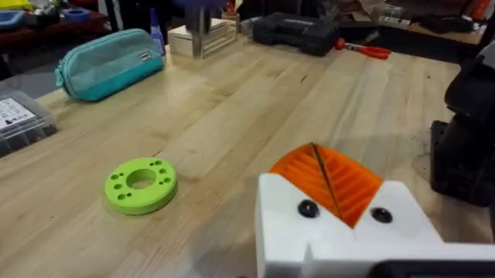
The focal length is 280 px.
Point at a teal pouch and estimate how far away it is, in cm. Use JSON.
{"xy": [108, 62], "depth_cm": 57.3}
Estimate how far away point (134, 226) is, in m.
0.331
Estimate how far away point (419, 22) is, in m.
1.174
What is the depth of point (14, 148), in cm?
42.7
